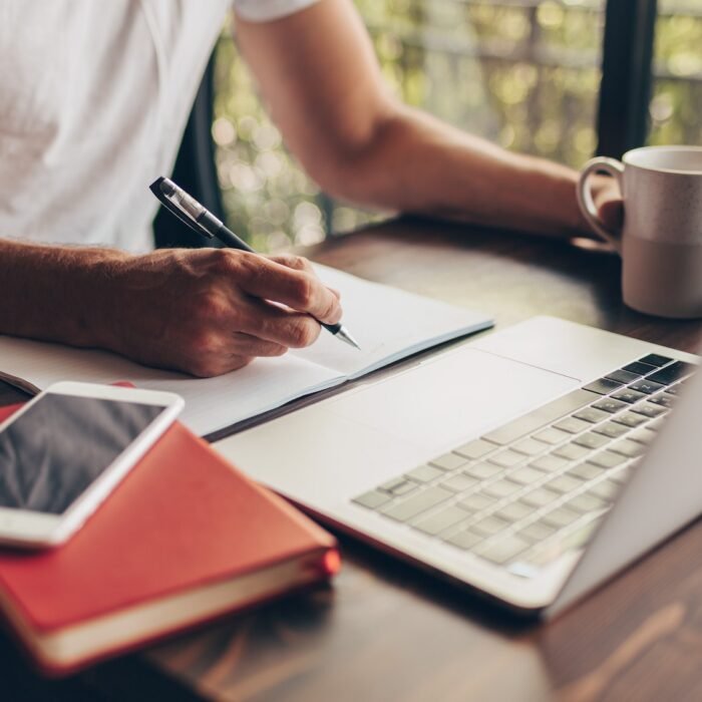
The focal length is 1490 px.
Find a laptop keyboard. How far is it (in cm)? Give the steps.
Position in the image: (537, 471)
Edge pixels: (422, 532), (693, 369)
Apparent size = √((693 − 422)² + (532 − 369)²) = 316 px
Real size ≈ 18.5 cm
Distance = focal length × real size ÷ apparent size = 1490 × 18.5 ÷ 316 = 87.2 cm
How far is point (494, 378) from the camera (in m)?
1.022
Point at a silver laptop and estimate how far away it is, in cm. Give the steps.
Position in the image: (500, 457)
Edge pixels: (228, 457), (701, 445)
Apparent size = √((701 − 228)² + (457 − 445)²) = 473 px
Real size ≈ 28.3 cm
Distance = focal length × real size ÷ apparent size = 1490 × 28.3 ÷ 473 = 89.1 cm
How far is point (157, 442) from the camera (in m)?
0.873
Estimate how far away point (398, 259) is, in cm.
131.7
